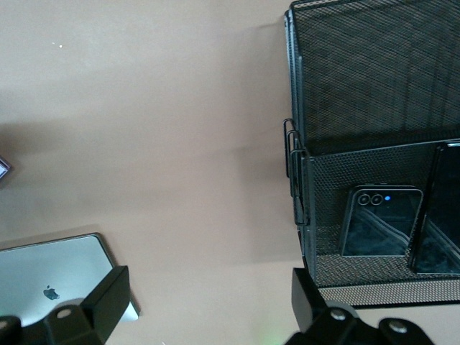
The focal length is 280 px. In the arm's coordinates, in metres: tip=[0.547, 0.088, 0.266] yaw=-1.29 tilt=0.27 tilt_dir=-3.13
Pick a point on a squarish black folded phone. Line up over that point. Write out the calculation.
Squarish black folded phone: pixel (379, 221)
Spot straight below the gripper: (235, 147)
Error right in the picture ≈ 0.159 m
Error up in the picture ≈ -0.041 m
Picture right, in the arm's axes = (cos(yaw), sin(yaw)) = (cos(-1.29), sin(-1.29)) = (0.277, -0.961)
Picture up, in the arm's axes = (-sin(yaw), cos(yaw)) = (0.961, 0.277)
Move = error right * picture right + error up * picture up = 0.159 * (0.277, -0.961) + (-0.041) * (0.961, 0.277) = (0.005, -0.164) m
Goal = tip + move = (0.547, 0.088) + (0.005, -0.164) = (0.552, -0.076) m
Distance to move = sqrt(0.005^2 + (-0.164)^2) = 0.164 m
Lined up already (within 0.02 m)? 0.164 >= 0.02, so no
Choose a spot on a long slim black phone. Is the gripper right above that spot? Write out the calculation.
Long slim black phone: pixel (440, 208)
Spot straight below the gripper: (235, 147)
Error right in the picture ≈ 0.218 m
Error up in the picture ≈ -0.024 m
Picture right, in the arm's axes = (cos(yaw), sin(yaw)) = (cos(-1.29), sin(-1.29)) = (0.277, -0.961)
Picture up, in the arm's axes = (-sin(yaw), cos(yaw)) = (0.961, 0.277)
Move = error right * picture right + error up * picture up = 0.218 * (0.277, -0.961) + (-0.024) * (0.961, 0.277) = (0.037, -0.216) m
Goal = tip + move = (0.547, 0.088) + (0.037, -0.216) = (0.584, -0.128) m
Distance to move = sqrt(0.037^2 + (-0.216)^2) = 0.219 m
Lined up (within 0.02 m)? 0.219 >= 0.02, so no
